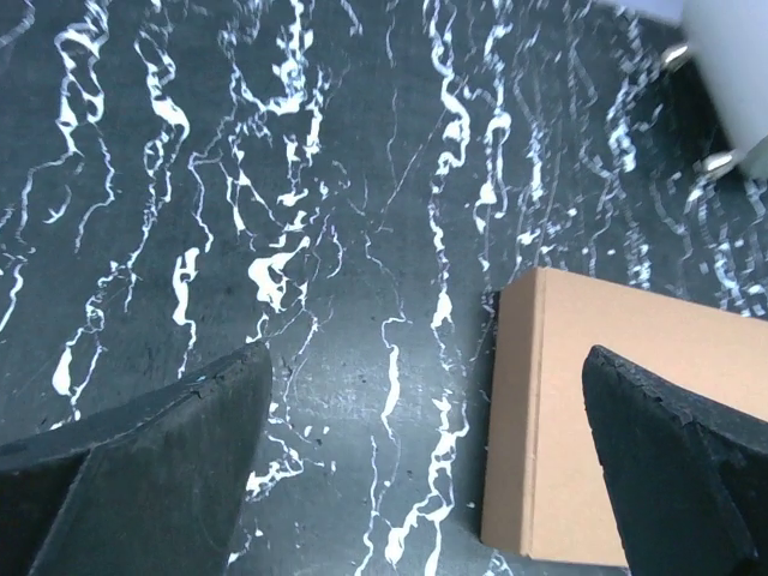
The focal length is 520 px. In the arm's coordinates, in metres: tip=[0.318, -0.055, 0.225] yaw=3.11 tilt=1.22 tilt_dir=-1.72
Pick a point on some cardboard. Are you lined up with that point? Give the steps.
Cardboard: pixel (751, 363)
Going straight down, the gripper lands at: (323, 417)
Gap right in the picture ≈ 0.303 m
Gap up in the picture ≈ 0.044 m
Picture right, in the arm's axes = (cos(yaw), sin(yaw)) = (cos(3.11), sin(3.11)) = (-1.000, 0.032)
Picture up, in the arm's axes = (-sin(yaw), cos(yaw)) = (-0.032, -1.000)
Move = gap right * picture right + gap up * picture up = 0.303 * (-1.000, 0.032) + 0.044 * (-0.032, -1.000) = (-0.304, -0.034) m
New position = tip + move = (0.318, -0.055) + (-0.304, -0.034) = (0.014, -0.089) m
Distance to move = sqrt((-0.304)^2 + (-0.034)^2) = 0.306 m
Lined up (within 0.02 m)? 0.306 >= 0.02, so no
